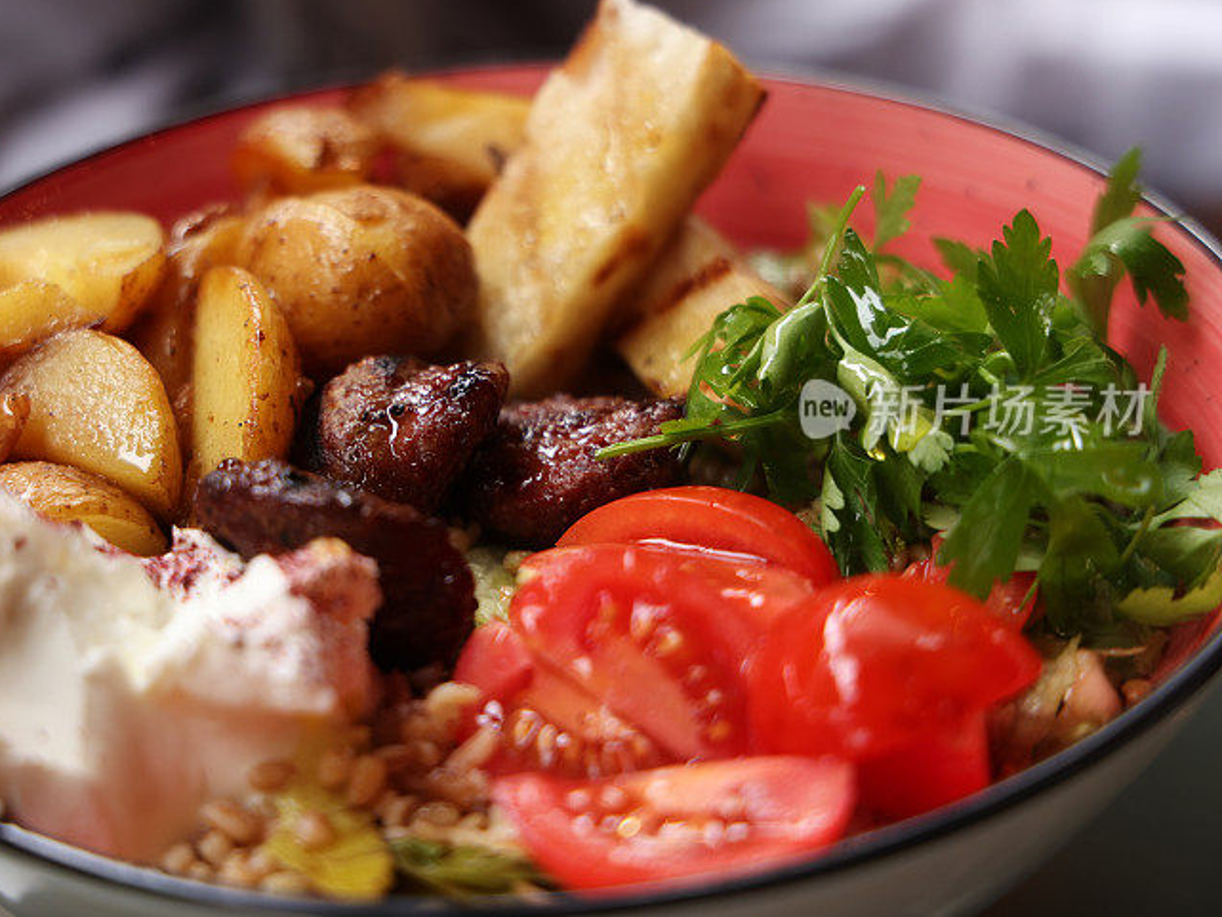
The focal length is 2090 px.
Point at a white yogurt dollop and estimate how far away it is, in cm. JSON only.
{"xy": [115, 670], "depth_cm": 27.1}
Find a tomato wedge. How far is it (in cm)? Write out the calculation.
Position in the image: (679, 818)
Edges: (519, 834), (855, 799)
Size in pixels = √((855 − 519)² + (834 − 799)²) = 338 px
Physical size ≈ 4.4 cm
Depth = focal length × physical size ÷ size in pixels = 2090 × 4.4 ÷ 338 = 27.2 cm
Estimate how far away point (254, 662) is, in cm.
27.7
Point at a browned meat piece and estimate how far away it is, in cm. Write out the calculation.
Position in the image: (370, 530)
Edges: (212, 471), (473, 624)
Size in pixels = √((473 − 212)² + (624 − 471)²) = 303 px
Physical size ≈ 4.4 cm
Depth = focal length × physical size ÷ size in pixels = 2090 × 4.4 ÷ 303 = 30.3 cm
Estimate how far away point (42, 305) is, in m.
0.36
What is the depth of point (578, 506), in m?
0.34
